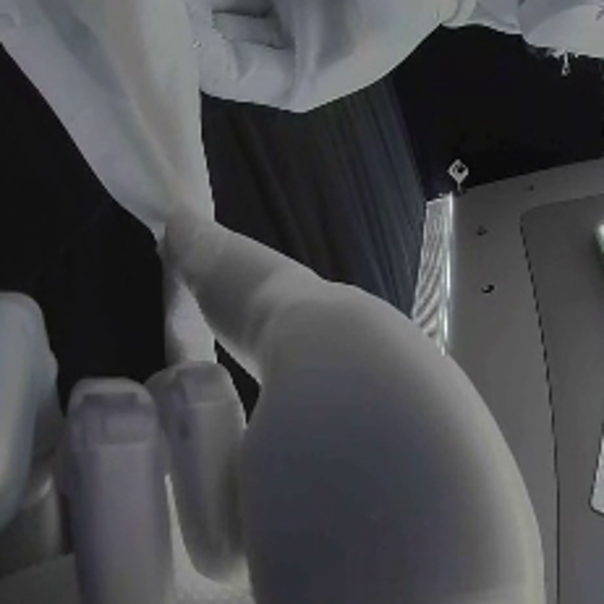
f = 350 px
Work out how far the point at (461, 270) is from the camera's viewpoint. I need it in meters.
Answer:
Close to 2.22 m.
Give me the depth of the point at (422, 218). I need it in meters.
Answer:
Its depth is about 2.68 m.
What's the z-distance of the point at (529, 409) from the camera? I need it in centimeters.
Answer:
Around 140 cm.
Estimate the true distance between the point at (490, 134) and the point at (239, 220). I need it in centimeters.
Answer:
Straight line: 253 cm.
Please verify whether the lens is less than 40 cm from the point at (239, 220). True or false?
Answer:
False.
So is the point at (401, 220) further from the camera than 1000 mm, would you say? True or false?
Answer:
True.
